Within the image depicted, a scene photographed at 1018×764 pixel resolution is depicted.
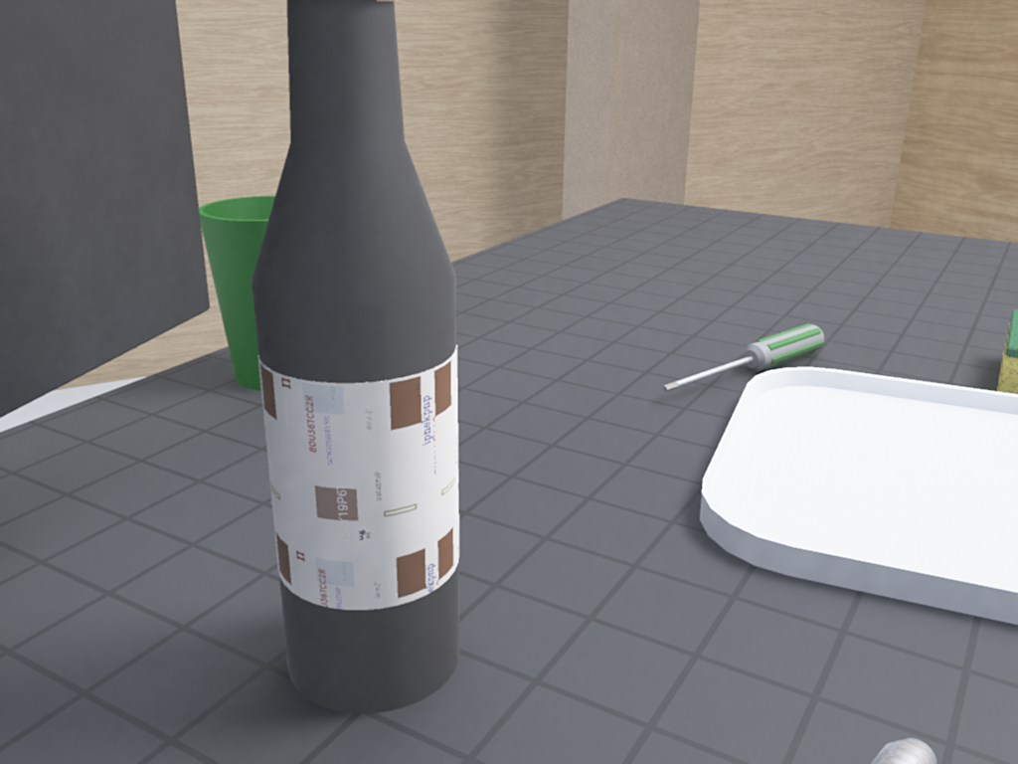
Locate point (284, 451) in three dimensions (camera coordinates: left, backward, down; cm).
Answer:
(6.6, -27.7, 2.0)

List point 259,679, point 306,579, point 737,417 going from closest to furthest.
point 306,579 → point 259,679 → point 737,417

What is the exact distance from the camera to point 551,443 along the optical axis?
494mm

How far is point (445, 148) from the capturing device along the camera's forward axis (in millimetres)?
2880

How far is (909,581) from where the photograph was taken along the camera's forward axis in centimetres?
36.2

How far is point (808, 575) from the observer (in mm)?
377

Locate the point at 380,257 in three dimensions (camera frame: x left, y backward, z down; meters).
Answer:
(0.035, -0.255, -0.034)

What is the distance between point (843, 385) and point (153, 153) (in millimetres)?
406

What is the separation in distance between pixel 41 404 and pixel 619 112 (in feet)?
5.565

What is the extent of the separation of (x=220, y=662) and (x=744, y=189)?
3401 millimetres

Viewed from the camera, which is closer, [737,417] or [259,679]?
[259,679]

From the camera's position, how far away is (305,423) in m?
0.268

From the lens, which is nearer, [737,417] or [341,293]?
[341,293]

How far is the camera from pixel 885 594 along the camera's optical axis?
367 mm

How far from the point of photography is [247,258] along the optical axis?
0.518 m

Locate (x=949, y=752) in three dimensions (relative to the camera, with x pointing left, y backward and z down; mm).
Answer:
(-136, -290, 115)

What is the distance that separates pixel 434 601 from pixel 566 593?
0.082m

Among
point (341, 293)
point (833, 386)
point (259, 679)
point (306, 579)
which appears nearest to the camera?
point (341, 293)

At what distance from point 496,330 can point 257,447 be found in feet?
0.747

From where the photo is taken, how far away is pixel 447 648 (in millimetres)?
314

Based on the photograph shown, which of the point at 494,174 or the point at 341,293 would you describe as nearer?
the point at 341,293

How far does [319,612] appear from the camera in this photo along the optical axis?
0.292 meters

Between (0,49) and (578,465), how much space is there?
1.002 ft
